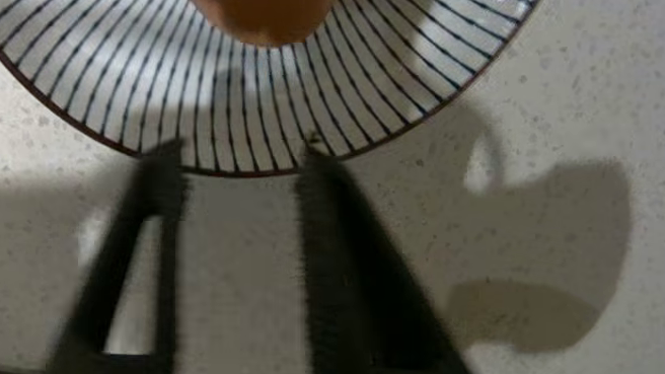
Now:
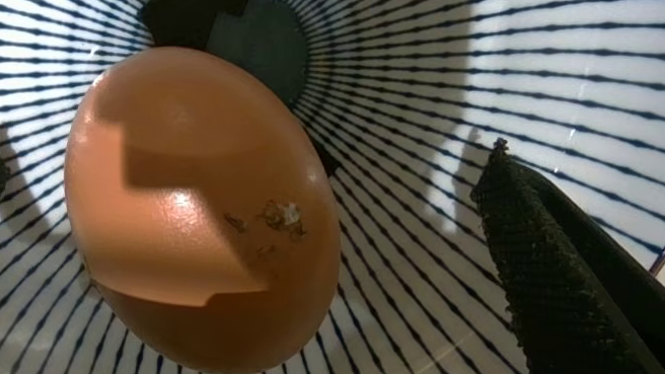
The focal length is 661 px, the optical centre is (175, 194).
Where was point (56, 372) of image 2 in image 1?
[161, 89]
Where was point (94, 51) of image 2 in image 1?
out of view
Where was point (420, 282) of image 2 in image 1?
[405, 1]
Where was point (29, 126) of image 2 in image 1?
out of view
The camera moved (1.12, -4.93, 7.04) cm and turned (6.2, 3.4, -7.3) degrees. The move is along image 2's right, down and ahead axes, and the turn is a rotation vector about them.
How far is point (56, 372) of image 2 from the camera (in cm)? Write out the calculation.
Same point in image 1: (161, 89)
Lens distortion: small
Corrected for the turn = (161, 89) rotated by (-6.2, -3.4, 7.3) degrees = (131, 158)
Disparity in y = 158 - 372 = -214 px
Pixels from centre = 158 - 194 = -36 px
Depth = (focal length × move down - pixels from centre × move ahead) / disparity = (661 × (-4.93) - (-36) × 7.04) / (-214) = (-3258.73 - (-253.44)) / (-214) = -3005.29 / (-214) = 14.0 cm
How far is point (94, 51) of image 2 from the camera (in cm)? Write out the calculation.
Same point in image 1: out of view, so can't triangulate
Depth by eye ≈ 12.5 cm
